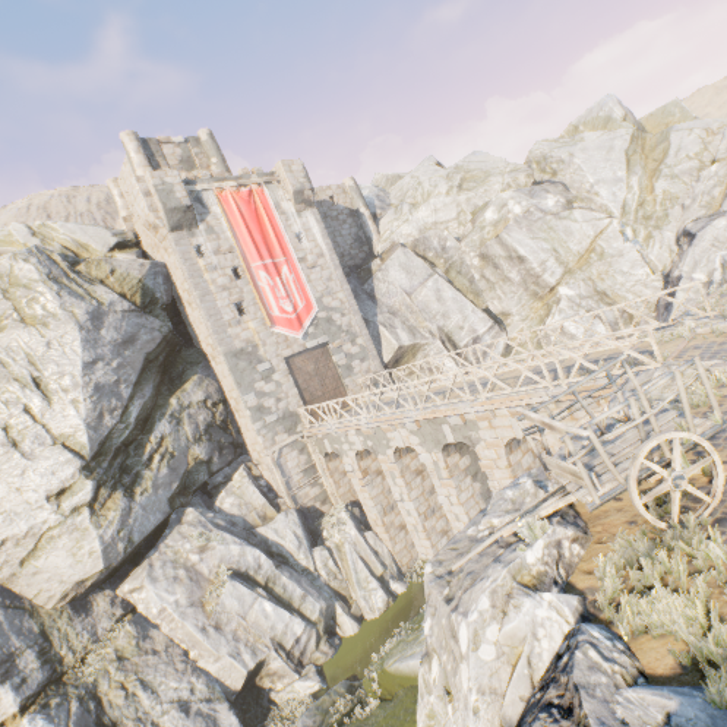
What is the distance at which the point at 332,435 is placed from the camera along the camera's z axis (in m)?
23.5

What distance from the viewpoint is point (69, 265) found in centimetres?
2241

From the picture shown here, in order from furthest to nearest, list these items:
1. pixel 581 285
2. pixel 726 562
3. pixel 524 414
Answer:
pixel 581 285 → pixel 524 414 → pixel 726 562

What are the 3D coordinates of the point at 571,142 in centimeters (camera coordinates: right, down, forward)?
(1469, -1564, 3176)

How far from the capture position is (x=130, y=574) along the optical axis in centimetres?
1991

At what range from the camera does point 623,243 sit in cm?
2760

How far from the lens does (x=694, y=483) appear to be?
247 inches

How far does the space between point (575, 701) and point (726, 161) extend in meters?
32.1

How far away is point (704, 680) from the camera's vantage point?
3.77m

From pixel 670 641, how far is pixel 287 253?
82.9 feet

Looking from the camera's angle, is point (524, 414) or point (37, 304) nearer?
point (524, 414)

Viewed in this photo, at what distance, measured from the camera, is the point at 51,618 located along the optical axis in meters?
18.3

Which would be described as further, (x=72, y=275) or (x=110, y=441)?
(x=72, y=275)

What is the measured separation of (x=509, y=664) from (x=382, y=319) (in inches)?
1057

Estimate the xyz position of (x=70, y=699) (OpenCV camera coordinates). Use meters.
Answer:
(-9.65, 11.12, 16.48)

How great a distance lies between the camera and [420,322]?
31.1 meters

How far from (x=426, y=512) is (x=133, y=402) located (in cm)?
1377

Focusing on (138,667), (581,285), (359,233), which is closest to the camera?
(138,667)

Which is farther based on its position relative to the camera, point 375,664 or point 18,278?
point 18,278

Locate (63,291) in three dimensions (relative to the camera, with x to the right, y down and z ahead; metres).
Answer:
(-13.00, -3.18, 21.07)

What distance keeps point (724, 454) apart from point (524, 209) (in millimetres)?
27827

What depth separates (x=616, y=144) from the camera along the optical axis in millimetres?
30015

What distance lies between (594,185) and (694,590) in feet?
101
